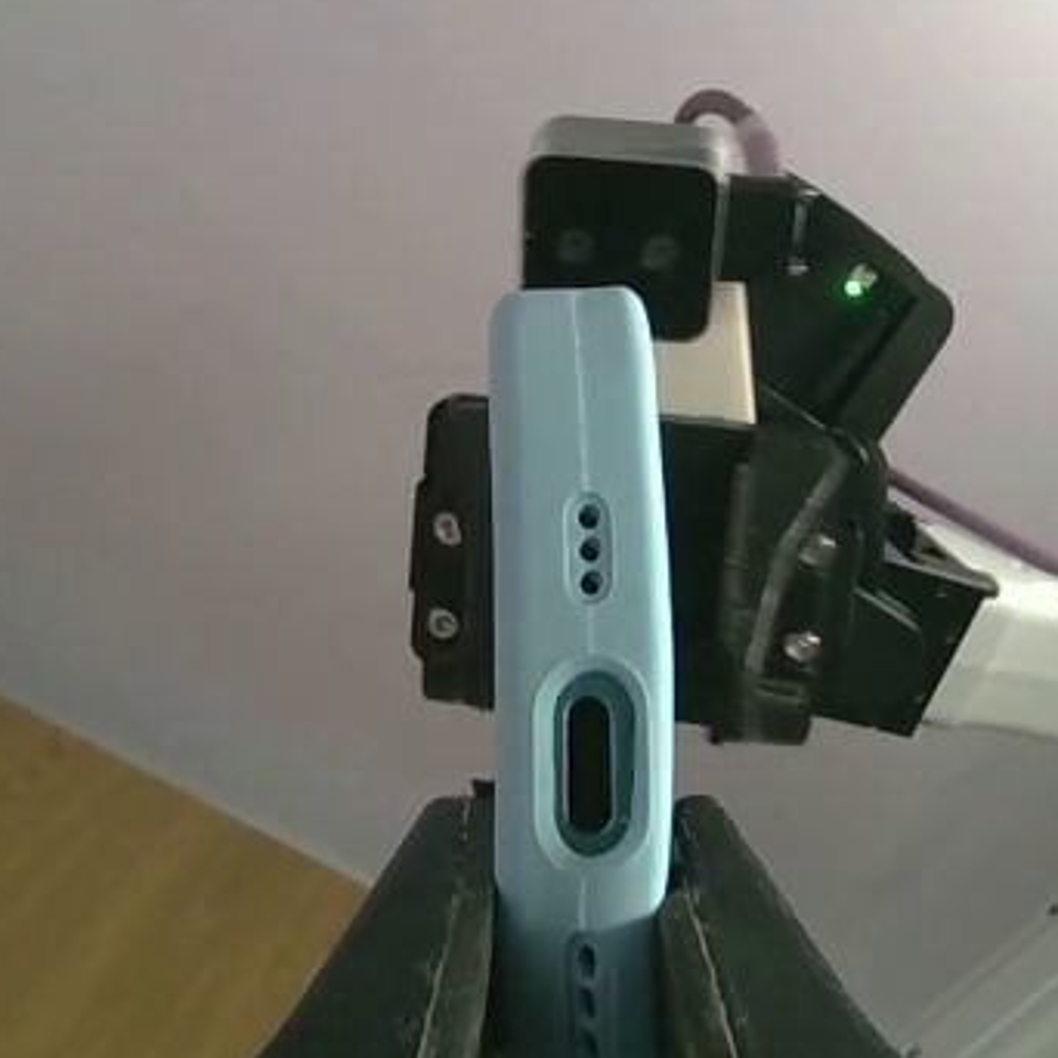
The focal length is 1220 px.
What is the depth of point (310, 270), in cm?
77.5
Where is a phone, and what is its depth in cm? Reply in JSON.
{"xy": [586, 734], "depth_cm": 8.0}
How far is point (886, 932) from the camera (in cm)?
83.6
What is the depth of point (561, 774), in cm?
7.9
